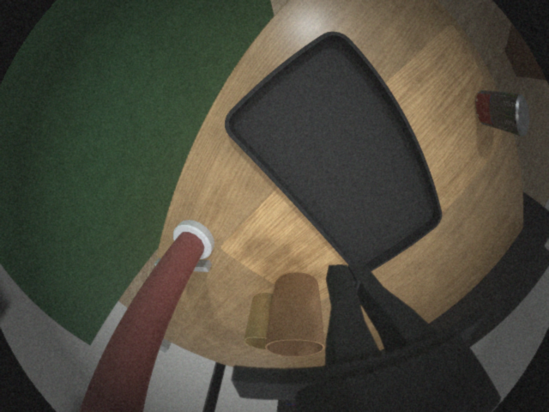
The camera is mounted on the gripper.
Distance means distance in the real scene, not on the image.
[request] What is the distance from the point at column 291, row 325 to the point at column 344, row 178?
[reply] 25.6 centimetres
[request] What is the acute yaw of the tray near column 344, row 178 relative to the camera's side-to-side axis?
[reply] 48°
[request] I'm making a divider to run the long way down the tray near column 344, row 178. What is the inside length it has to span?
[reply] 36.8 centimetres
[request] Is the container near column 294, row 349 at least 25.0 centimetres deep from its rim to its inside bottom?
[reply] No
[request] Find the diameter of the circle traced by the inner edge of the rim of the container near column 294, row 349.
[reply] 10.2 centimetres
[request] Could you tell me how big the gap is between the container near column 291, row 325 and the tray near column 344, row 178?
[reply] 8.7 centimetres
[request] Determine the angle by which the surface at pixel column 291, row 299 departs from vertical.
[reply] 1°
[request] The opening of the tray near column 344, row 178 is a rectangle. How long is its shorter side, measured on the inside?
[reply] 20.1 centimetres
